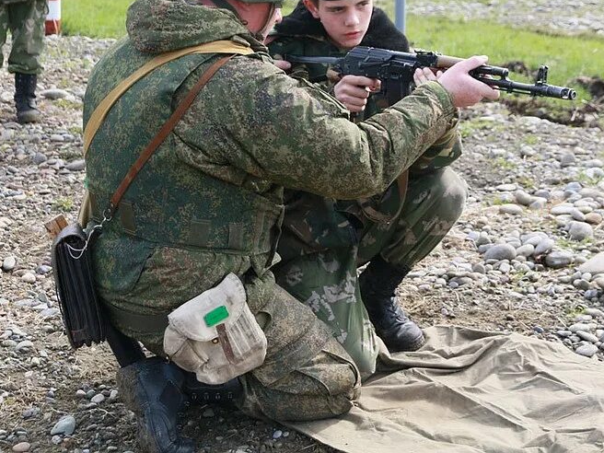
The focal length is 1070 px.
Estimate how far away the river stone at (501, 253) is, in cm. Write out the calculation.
Endpoints: (483, 253), (515, 251)
Actual size ~ 16.5 cm
Apparent size = sqrt((515 - 483)**2 + (253 - 251)**2) = 32 px
Distance = focal length * actual size / apparent size = 1070 * 16.5 / 32 = 551.7 cm
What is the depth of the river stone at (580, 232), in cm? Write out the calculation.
Endpoints: (567, 231), (593, 231)
Actual size ~ 14.0 cm
Apparent size = 593 - 567 = 26 px
Distance = focal length * actual size / apparent size = 1070 * 14.0 / 26 = 576.2 cm
